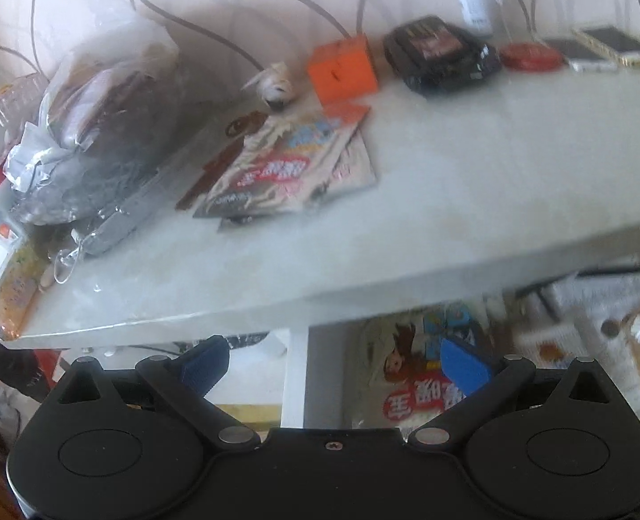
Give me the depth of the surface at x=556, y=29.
about 0.297 m
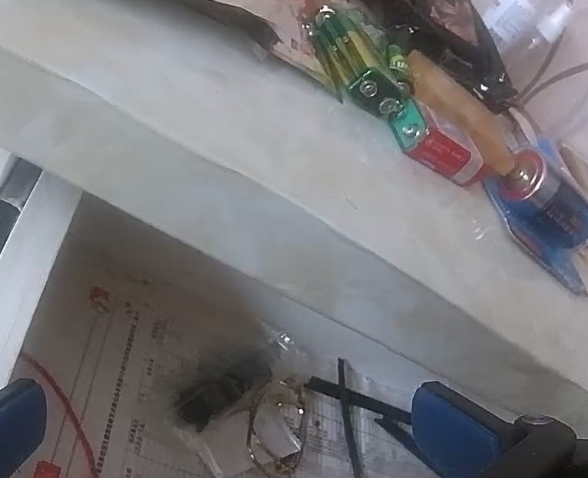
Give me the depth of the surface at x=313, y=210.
about 0.168 m
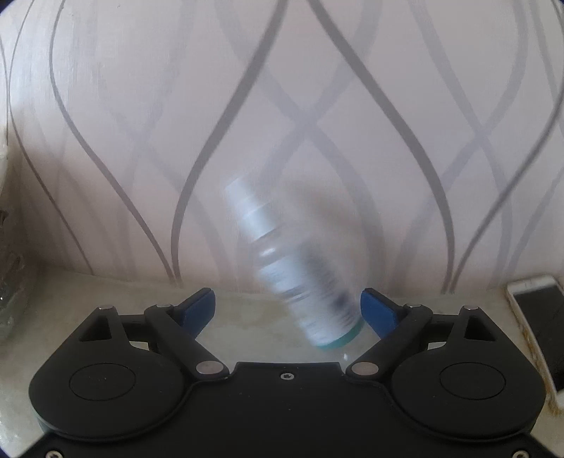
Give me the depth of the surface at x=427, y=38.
about 0.141 m
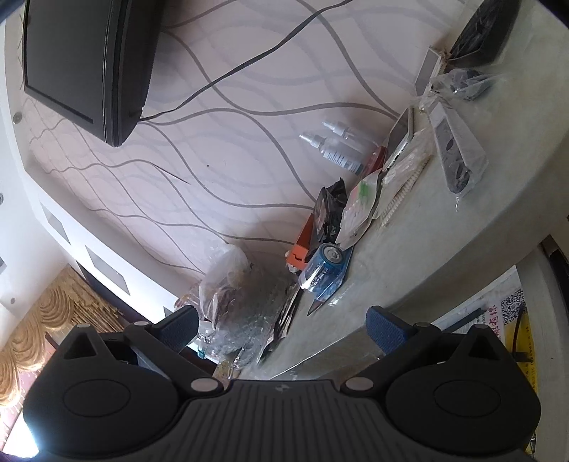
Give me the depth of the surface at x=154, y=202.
about 0.834 m
